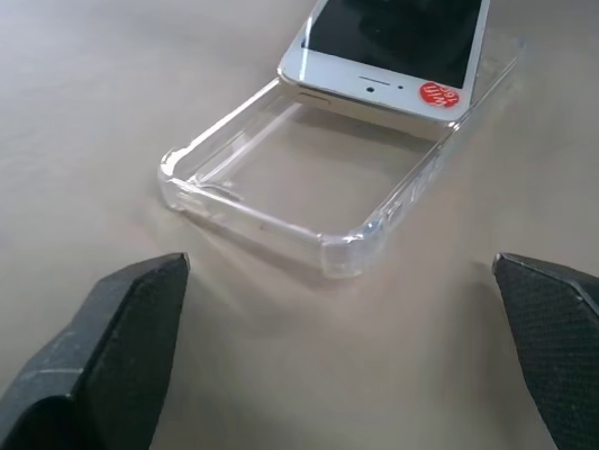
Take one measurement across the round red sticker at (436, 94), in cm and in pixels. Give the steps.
Actual size ≈ 1.1 cm
Edge pixels: (419, 89), (458, 102)
Size in pixels = sqrt((458 - 419)^2 + (102 - 89)^2) = 41 px
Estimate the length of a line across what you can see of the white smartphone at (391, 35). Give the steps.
Actual size ≈ 5.6 cm
Edge pixels: (308, 19), (480, 53)
Size in pixels = sqrt((480 - 308)^2 + (53 - 19)^2) = 175 px
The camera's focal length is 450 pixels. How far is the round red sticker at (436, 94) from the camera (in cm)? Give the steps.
Distance from the camera = focal length * actual size / size in pixels = 450 * 1.1 / 41 = 12.1 cm
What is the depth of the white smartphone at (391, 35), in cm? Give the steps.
Distance from the camera = focal length * actual size / size in pixels = 450 * 5.6 / 175 = 14.4 cm
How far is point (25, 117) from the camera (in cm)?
13.4
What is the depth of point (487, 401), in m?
0.090
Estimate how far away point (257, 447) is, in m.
0.083
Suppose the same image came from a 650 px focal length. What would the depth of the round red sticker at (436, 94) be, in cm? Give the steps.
Distance from the camera = focal length * actual size / size in pixels = 650 * 1.1 / 41 = 17.4 cm
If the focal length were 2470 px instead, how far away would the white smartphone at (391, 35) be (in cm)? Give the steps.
Distance from the camera = focal length * actual size / size in pixels = 2470 * 5.6 / 175 = 79.0 cm
